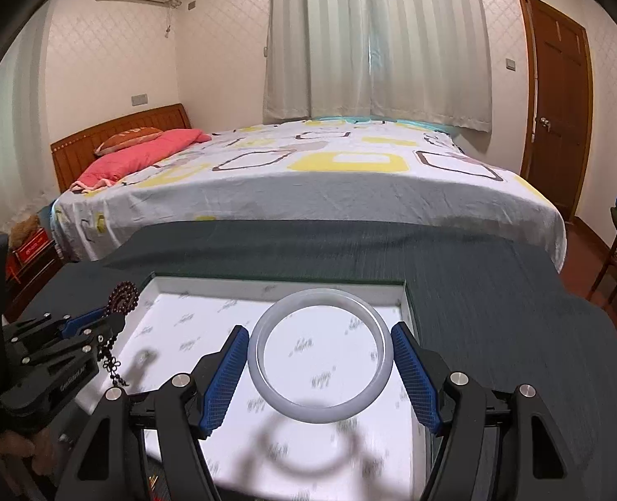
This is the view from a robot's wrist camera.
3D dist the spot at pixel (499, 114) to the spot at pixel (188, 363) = 217.2 centimetres.
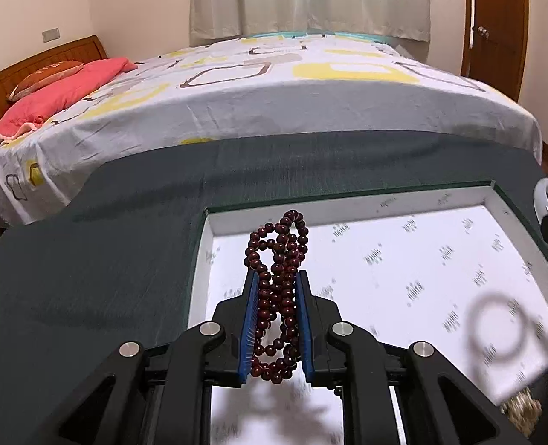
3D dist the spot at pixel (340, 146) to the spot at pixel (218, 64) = 58.8 centimetres.
